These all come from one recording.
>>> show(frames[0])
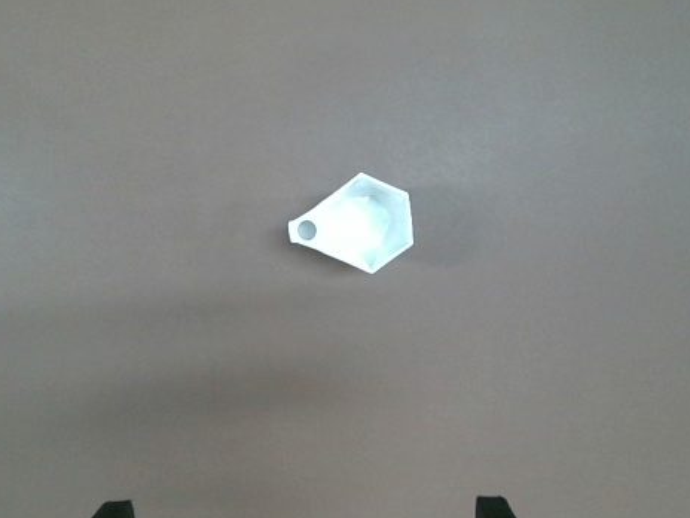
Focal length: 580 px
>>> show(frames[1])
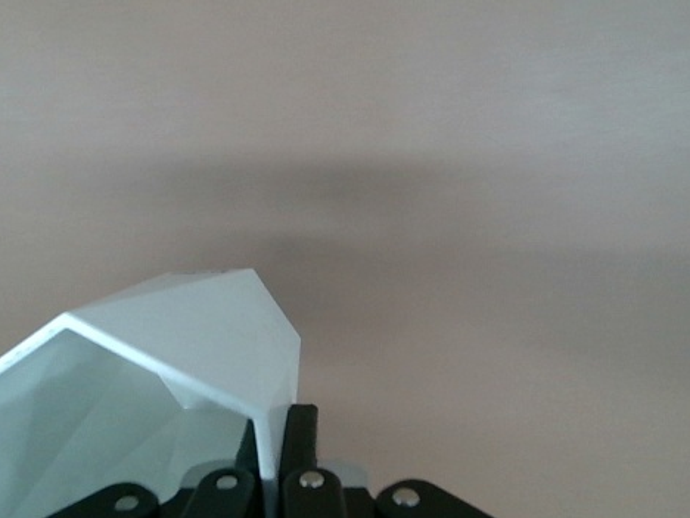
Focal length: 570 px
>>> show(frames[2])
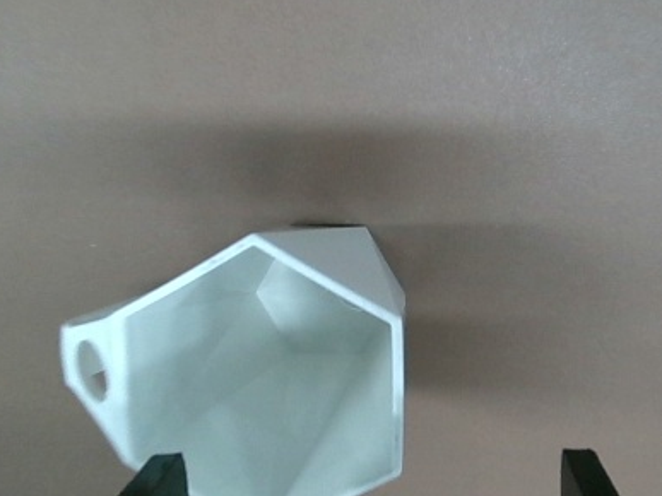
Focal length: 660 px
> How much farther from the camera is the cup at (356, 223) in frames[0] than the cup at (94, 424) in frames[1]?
412 millimetres
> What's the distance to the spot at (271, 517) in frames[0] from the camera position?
~633 millimetres
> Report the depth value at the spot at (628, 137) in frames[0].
~594 millimetres
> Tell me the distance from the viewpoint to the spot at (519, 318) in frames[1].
~369 millimetres
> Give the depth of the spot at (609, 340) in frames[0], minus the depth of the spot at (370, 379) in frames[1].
211 millimetres
